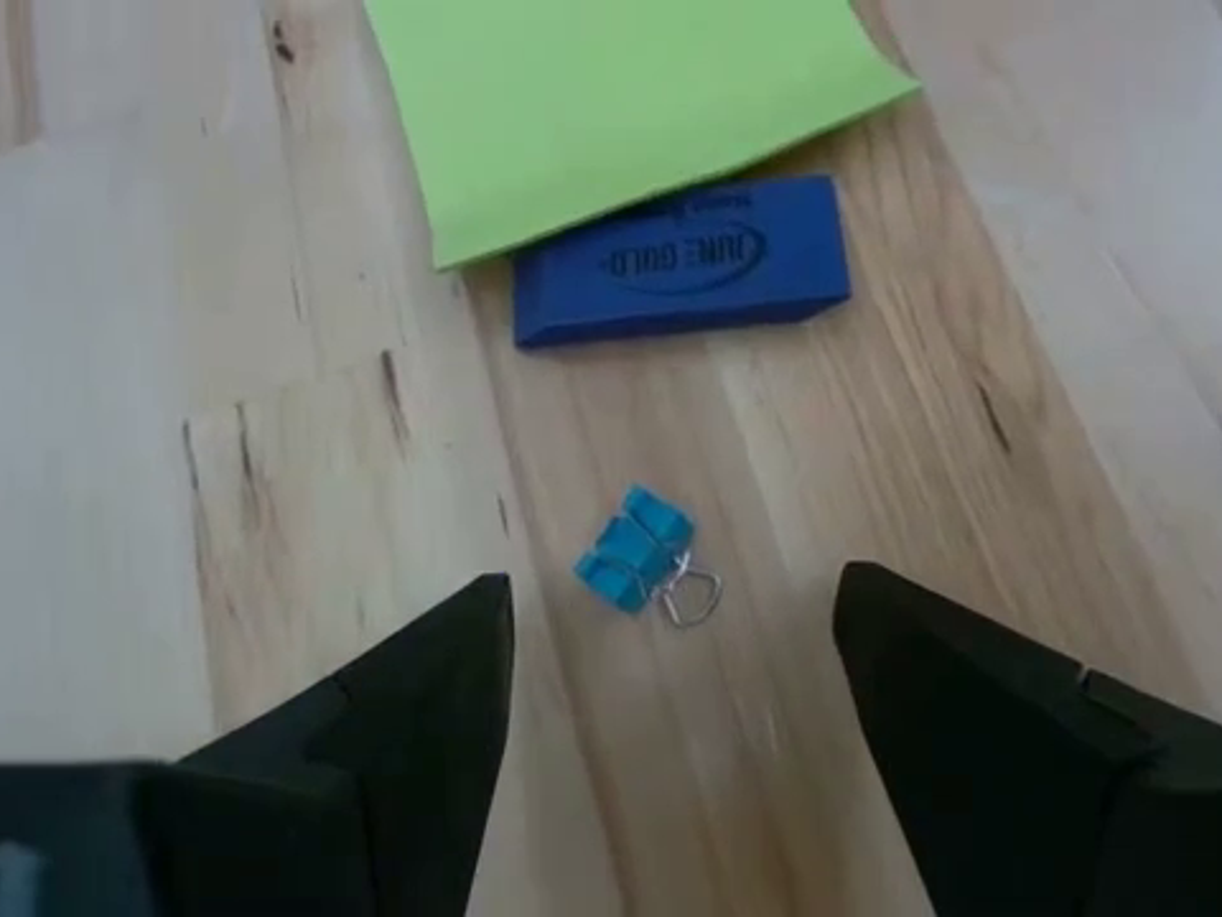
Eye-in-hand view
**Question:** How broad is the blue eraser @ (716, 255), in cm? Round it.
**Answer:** approx. 2 centimetres

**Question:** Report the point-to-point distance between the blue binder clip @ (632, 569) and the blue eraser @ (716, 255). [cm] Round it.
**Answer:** approx. 4 centimetres

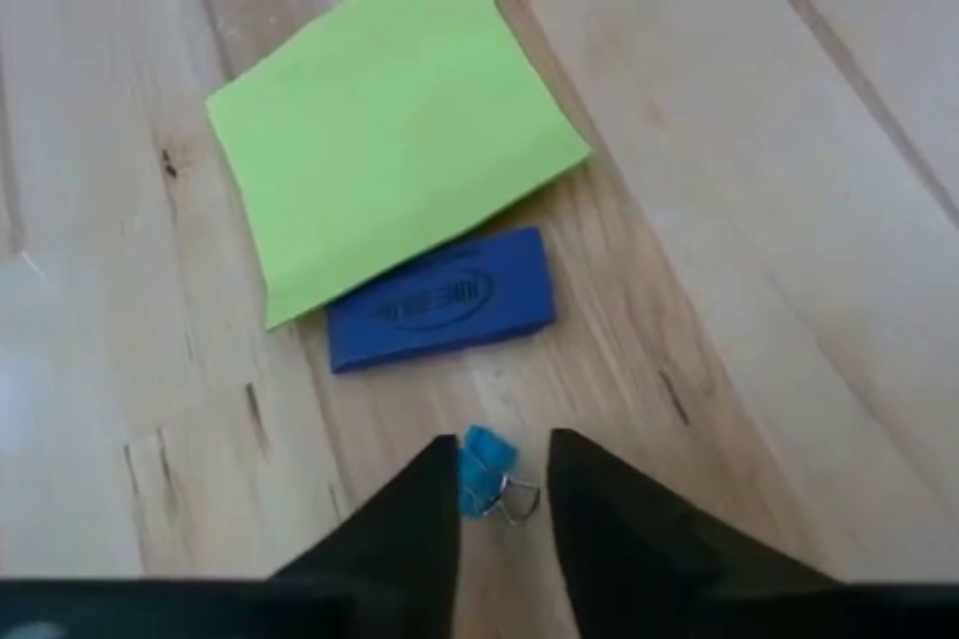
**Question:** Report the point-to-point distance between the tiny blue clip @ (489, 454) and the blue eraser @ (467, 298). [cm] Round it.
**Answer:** approx. 3 centimetres

